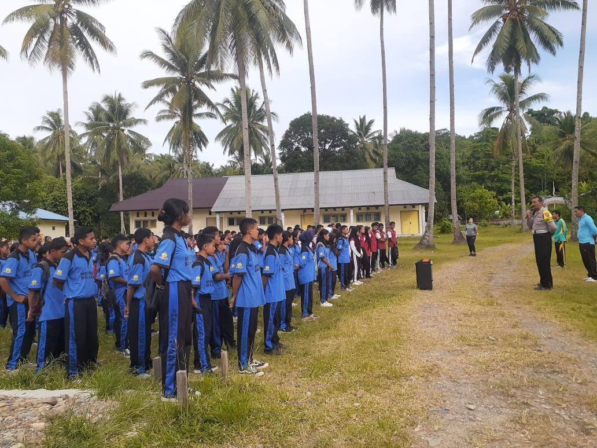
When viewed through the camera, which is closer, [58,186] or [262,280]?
[262,280]

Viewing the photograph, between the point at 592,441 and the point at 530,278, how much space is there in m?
8.96

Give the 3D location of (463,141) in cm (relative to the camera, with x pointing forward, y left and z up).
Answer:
(5619, -2135, 1069)

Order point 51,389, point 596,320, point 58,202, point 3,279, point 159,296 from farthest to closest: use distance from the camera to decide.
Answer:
point 58,202 → point 596,320 → point 3,279 → point 51,389 → point 159,296

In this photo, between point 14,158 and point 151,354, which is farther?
point 14,158

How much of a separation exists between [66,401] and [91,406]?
0.85 feet

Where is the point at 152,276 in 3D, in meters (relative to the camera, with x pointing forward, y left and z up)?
(3.96, 1.34, -0.48)

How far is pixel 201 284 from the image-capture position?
559cm

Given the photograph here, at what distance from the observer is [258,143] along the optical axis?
3509cm

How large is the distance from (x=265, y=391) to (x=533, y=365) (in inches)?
124

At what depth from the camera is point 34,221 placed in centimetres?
1919

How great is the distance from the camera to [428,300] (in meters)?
9.24

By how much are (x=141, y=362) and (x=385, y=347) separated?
3207mm

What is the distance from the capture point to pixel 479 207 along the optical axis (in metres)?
35.6

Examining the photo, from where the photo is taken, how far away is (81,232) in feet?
16.9

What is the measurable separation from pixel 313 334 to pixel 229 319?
1399mm

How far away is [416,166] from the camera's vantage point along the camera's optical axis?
4019 cm

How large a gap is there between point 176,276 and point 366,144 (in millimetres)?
44578

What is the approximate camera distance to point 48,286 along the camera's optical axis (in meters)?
5.33

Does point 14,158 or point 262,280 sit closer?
point 262,280

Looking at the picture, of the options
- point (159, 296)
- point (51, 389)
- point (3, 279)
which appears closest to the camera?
point (159, 296)

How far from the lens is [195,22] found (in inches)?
685

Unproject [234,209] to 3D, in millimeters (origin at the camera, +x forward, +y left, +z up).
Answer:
(32969, 4865, 1079)
